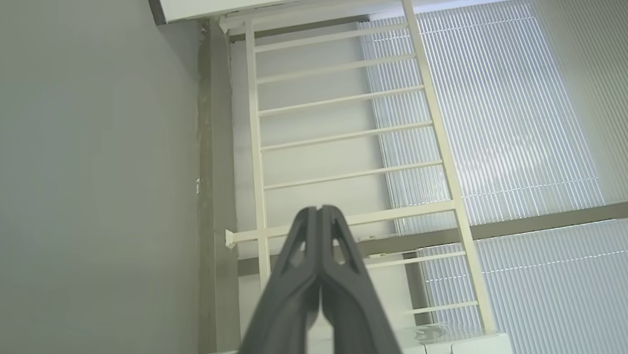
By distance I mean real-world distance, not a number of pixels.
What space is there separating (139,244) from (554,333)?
1.400 m

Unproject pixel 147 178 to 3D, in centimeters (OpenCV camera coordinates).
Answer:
(-48.6, 0.6, 106.9)

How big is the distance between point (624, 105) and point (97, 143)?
1879mm

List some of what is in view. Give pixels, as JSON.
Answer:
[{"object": "white ladder-like rack", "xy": [345, 137]}]

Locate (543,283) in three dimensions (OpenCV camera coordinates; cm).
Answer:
(84.3, 39.4, 130.7)

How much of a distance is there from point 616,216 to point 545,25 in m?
0.840

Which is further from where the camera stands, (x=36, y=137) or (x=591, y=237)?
(x=591, y=237)

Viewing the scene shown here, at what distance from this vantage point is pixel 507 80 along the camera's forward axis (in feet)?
4.790

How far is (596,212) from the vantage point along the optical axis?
4.333 feet

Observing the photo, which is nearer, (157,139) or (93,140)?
(93,140)

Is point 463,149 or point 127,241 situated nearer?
point 127,241

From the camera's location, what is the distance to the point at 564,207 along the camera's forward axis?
1.355 meters

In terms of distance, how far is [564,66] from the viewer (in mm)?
1437

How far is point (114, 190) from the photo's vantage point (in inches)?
36.25

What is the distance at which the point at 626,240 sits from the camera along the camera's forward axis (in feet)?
4.261

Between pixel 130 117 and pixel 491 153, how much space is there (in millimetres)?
1296

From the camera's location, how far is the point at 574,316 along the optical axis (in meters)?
1.266

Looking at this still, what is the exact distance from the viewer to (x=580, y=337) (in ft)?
4.084
